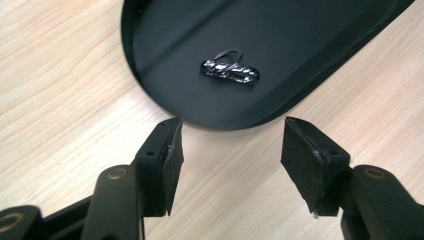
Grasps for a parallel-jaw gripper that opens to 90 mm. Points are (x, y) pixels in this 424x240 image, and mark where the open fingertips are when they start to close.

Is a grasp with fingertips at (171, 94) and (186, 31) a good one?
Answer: No

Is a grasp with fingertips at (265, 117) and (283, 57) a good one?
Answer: No

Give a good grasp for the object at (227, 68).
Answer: [[225, 91], [233, 56]]

